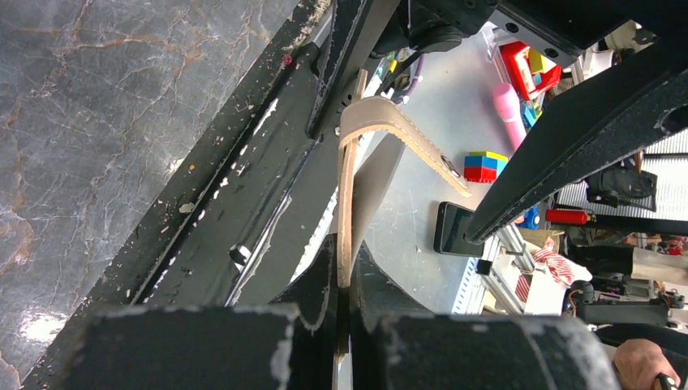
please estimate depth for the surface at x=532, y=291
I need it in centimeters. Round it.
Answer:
82
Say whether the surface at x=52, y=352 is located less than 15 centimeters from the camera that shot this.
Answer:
no
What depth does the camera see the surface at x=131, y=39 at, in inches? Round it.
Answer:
10
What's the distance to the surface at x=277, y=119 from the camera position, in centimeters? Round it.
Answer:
33
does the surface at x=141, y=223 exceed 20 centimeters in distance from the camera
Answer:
yes
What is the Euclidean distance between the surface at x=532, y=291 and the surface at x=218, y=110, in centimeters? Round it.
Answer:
81
